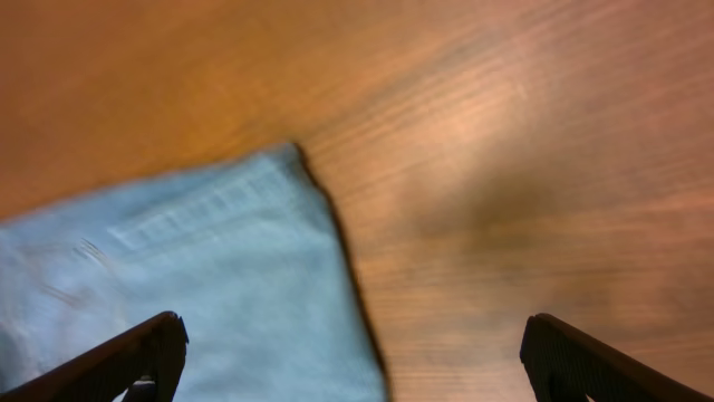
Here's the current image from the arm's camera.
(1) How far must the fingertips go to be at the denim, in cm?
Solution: 23.6 cm
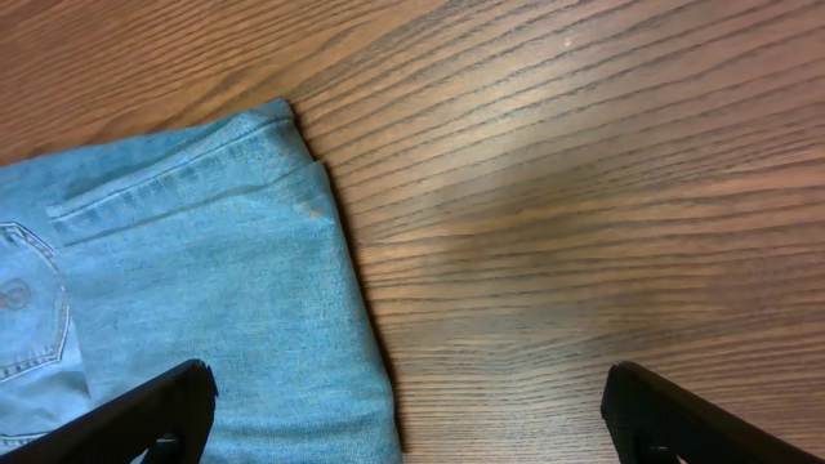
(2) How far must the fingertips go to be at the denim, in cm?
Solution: 23.0 cm
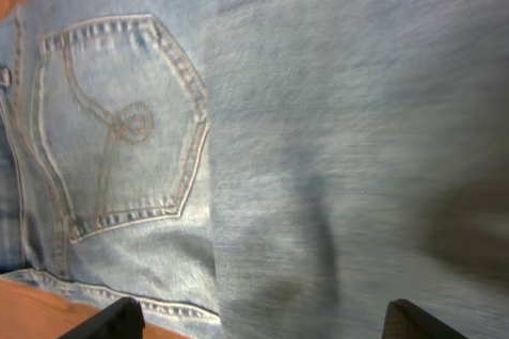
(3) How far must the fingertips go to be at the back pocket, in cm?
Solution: 16.7 cm
